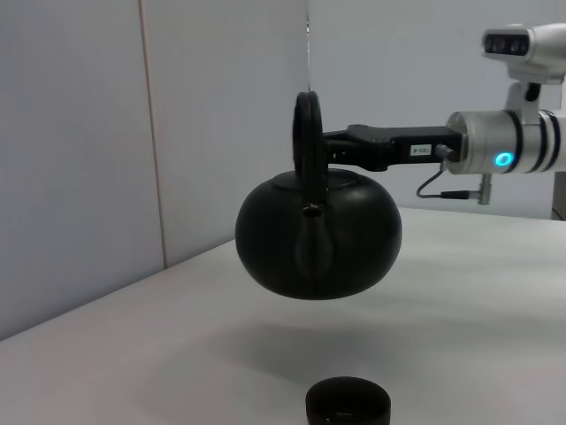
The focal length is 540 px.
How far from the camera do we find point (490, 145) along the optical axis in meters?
0.440

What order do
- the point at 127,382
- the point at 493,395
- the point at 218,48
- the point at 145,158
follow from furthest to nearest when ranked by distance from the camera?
the point at 218,48 → the point at 145,158 → the point at 127,382 → the point at 493,395

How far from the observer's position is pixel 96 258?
0.587 m

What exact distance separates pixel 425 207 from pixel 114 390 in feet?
2.118

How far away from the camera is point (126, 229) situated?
2.029ft

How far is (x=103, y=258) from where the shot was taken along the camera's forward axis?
1.952 ft

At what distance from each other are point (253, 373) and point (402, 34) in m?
0.635

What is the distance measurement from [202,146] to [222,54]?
0.427ft

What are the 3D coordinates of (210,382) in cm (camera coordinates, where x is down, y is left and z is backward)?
(12.7, 5.0, -41.2)

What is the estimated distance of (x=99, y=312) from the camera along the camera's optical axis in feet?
1.805

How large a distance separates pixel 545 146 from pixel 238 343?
0.994 ft

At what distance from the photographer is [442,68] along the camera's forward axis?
840mm

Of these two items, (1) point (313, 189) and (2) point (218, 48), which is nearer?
(1) point (313, 189)

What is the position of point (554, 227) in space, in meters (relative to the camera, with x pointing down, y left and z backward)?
(0.018, -0.389, -0.765)

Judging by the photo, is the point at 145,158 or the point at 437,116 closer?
the point at 145,158

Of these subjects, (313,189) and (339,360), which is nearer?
(313,189)

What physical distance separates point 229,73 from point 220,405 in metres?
0.498

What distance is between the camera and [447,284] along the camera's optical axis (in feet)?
1.894

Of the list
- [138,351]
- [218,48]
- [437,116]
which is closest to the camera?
[138,351]

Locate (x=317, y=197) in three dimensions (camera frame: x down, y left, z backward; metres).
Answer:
(-0.011, -0.026, -0.344)

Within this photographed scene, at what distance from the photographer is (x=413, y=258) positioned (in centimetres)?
66.4

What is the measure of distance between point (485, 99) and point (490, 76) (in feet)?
0.111

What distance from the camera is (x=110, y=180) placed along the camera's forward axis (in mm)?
591
